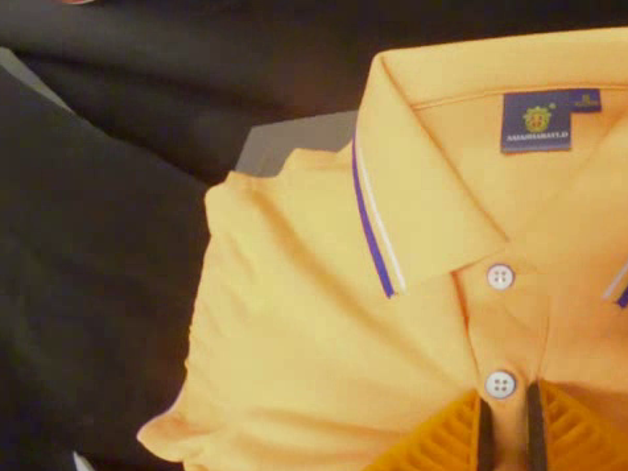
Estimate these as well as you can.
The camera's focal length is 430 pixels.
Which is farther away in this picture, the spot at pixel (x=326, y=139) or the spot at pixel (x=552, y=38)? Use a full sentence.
Seen from the camera, of the spot at pixel (x=326, y=139) and the spot at pixel (x=552, y=38) the further one is the spot at pixel (x=326, y=139).

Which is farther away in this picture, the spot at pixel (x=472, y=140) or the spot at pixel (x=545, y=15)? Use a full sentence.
Seen from the camera, of the spot at pixel (x=472, y=140) and the spot at pixel (x=545, y=15) the further one is the spot at pixel (x=545, y=15).

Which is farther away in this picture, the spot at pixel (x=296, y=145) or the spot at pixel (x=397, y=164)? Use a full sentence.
Seen from the camera, of the spot at pixel (x=296, y=145) and the spot at pixel (x=397, y=164) the further one is the spot at pixel (x=296, y=145).

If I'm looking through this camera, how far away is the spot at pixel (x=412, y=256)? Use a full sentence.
From where the picture was taken, the spot at pixel (x=412, y=256) is about 157 millimetres away.

